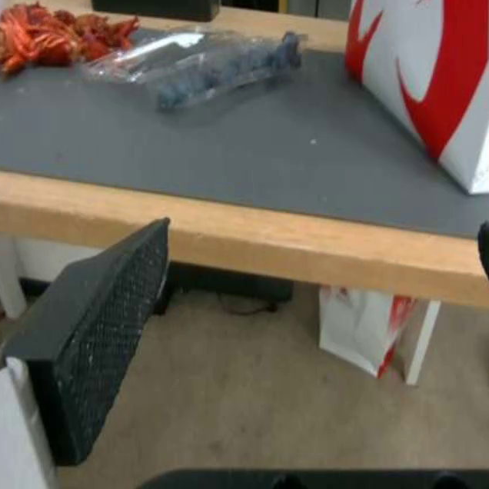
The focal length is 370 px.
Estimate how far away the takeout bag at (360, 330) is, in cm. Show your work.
Real size ≈ 23.9 cm
Edges: (320, 323), (397, 337)
Size in pixels = sqrt((397 - 320)^2 + (337 - 323)^2) = 78 px
Distance from the camera = focal length * real size / size in pixels = 370 * 23.9 / 78 = 113.4 cm
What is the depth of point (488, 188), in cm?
32.3
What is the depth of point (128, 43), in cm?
51.7
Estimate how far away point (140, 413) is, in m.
1.058
